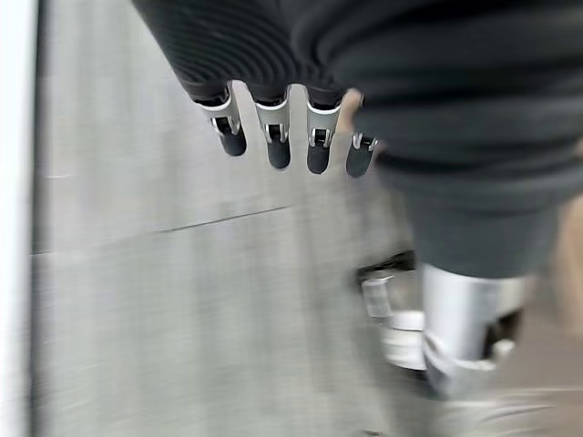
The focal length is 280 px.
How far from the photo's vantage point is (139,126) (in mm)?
722

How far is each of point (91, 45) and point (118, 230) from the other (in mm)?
529

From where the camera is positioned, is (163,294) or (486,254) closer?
(486,254)

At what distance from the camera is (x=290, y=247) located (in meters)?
0.63

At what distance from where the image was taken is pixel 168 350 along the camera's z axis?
2.074 feet

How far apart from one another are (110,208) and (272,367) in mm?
534

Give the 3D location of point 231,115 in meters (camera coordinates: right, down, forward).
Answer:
(-0.032, -0.060, 0.143)

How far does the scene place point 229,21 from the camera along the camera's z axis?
6.2 centimetres

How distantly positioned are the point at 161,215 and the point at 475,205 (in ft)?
2.35

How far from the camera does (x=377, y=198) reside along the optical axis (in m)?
0.63

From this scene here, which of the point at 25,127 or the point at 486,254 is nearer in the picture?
the point at 486,254

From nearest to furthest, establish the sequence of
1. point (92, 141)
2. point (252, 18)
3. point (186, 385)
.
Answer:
1. point (252, 18)
2. point (186, 385)
3. point (92, 141)

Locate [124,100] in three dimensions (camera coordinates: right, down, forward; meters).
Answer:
(-0.442, -0.344, 0.739)

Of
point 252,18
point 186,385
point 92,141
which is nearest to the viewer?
point 252,18

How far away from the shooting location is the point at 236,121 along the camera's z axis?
0.15 meters

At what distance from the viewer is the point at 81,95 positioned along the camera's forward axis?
0.76 metres

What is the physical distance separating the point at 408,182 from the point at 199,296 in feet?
2.12

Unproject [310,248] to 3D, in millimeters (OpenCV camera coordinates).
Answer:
(29, 29, 629)

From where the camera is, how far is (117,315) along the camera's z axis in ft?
2.16

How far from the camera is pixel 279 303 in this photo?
0.62 metres

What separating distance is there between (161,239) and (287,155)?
57.0 centimetres

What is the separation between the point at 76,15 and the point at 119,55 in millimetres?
213

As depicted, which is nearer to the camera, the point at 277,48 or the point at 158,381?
the point at 277,48
